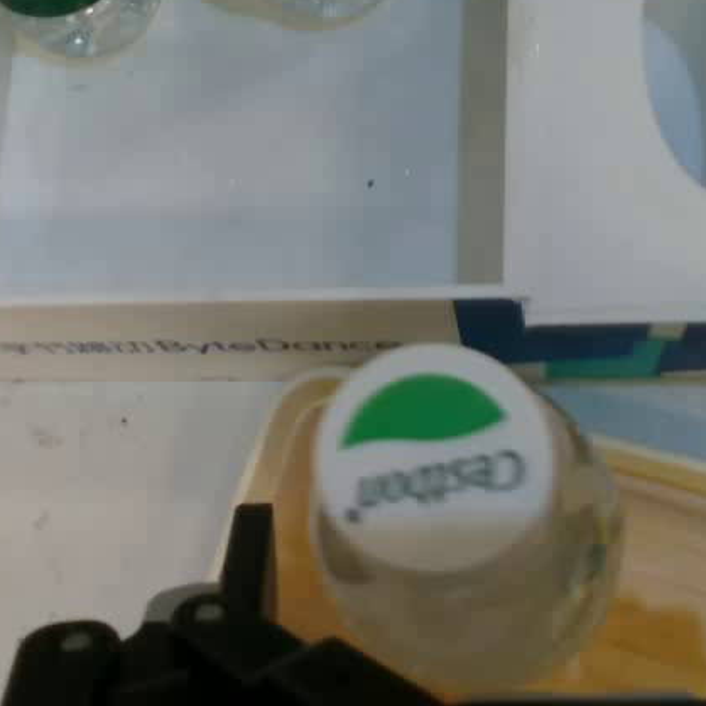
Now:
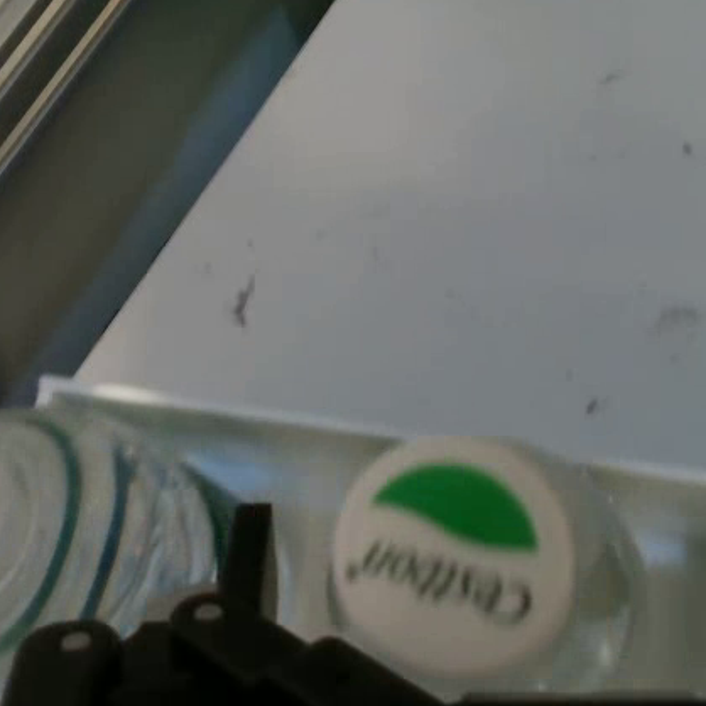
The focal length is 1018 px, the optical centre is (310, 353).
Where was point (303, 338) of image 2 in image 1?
out of view
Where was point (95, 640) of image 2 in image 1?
on the gripper
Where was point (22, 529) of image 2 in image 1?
out of view
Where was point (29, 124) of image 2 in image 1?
out of view
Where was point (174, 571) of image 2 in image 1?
out of view
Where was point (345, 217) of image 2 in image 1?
out of view
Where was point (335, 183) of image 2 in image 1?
out of view
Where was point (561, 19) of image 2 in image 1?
out of view
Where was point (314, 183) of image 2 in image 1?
out of view
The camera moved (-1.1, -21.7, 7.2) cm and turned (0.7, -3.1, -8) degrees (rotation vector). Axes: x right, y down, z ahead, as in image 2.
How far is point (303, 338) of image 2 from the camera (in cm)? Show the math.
In image 1: out of view, so can't triangulate
Depth by eye: about 35.2 cm
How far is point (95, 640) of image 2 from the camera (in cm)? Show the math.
In image 1: it moves with the camera, so can't triangulate
Depth by eye: about 12.2 cm
